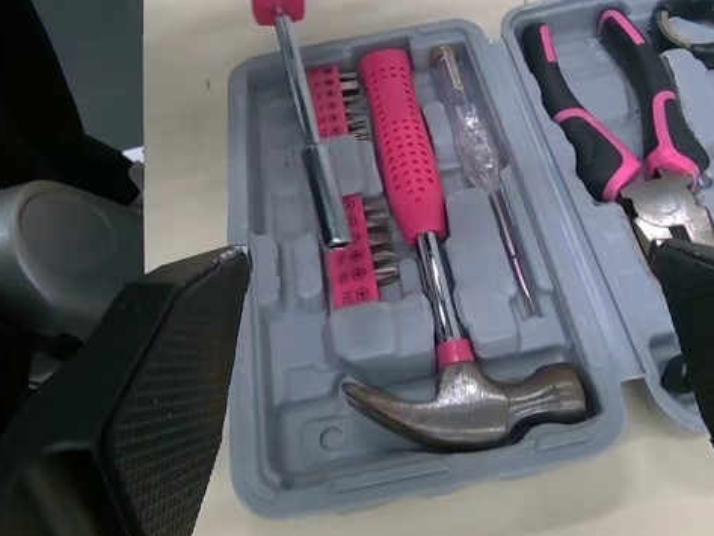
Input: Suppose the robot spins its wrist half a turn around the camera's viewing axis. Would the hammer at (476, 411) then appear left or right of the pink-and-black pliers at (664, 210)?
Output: Right.
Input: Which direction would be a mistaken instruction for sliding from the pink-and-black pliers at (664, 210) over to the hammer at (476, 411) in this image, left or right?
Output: Right.
